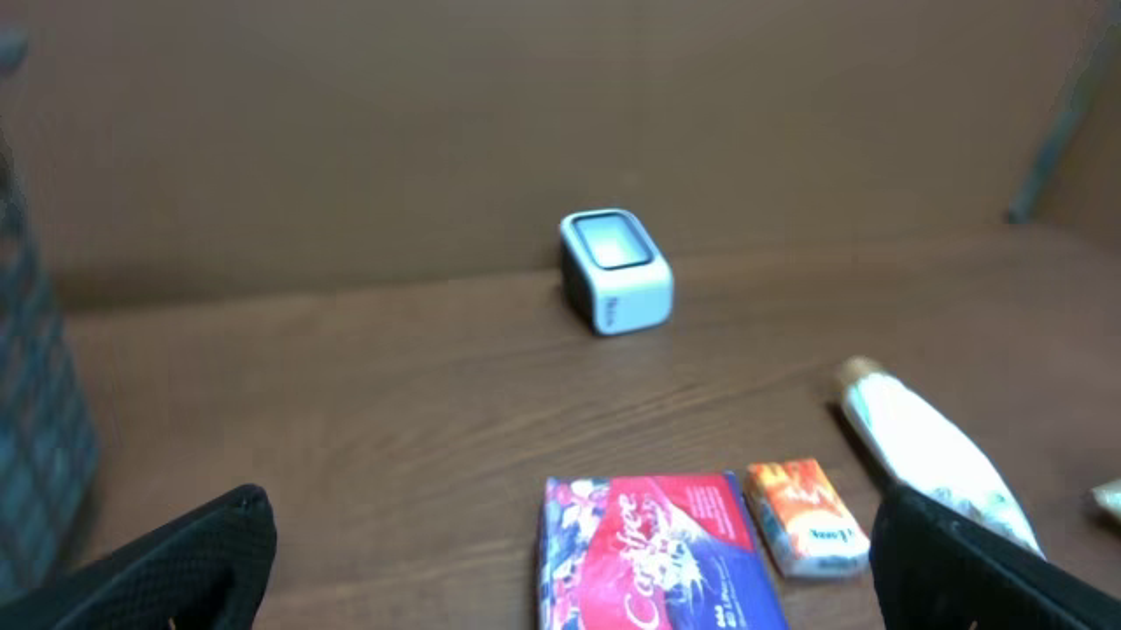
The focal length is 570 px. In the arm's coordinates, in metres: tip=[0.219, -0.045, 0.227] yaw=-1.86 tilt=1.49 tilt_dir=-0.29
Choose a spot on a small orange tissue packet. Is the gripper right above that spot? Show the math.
Small orange tissue packet: at (815, 539)
Spot straight below the gripper: below the picture
Offset right in the picture ≈ 0.167 m
Offset up in the picture ≈ 0.164 m
Picture right, in the arm's axes = (cos(yaw), sin(yaw)) = (cos(-1.86), sin(-1.86)) = (-0.285, -0.958)
Picture up, in the arm's axes = (-sin(yaw), cos(yaw)) = (0.958, -0.285)
Move = offset right × picture right + offset up × picture up = 0.167 × (-0.285, -0.958) + 0.164 × (0.958, -0.285) = (0.110, -0.207) m
New position = tip + move = (0.219, -0.045) + (0.110, -0.207) = (0.329, -0.252) m
Distance to move = √(0.110² + (-0.207)²) = 0.234 m
Lined up (within 0.02 m)? 0.234 ≥ 0.02, so no
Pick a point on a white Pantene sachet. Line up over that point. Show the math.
White Pantene sachet: at (932, 457)
Spot straight below the gripper: below the picture
Offset right in the picture ≈ 0.265 m
Offset up in the picture ≈ 0.220 m
Picture right, in the arm's axes = (cos(yaw), sin(yaw)) = (cos(-1.86), sin(-1.86)) = (-0.285, -0.958)
Picture up, in the arm's axes = (-sin(yaw), cos(yaw)) = (0.958, -0.285)
Move = offset right × picture right + offset up × picture up = 0.265 × (-0.285, -0.958) + 0.220 × (0.958, -0.285) = (0.135, -0.317) m
New position = tip + move = (0.219, -0.045) + (0.135, -0.317) = (0.354, -0.362) m
Distance to move = √(0.135² + (-0.317)²) = 0.345 m
Lined up before moving (within 0.02 m)? 0.345 ≥ 0.02, so no
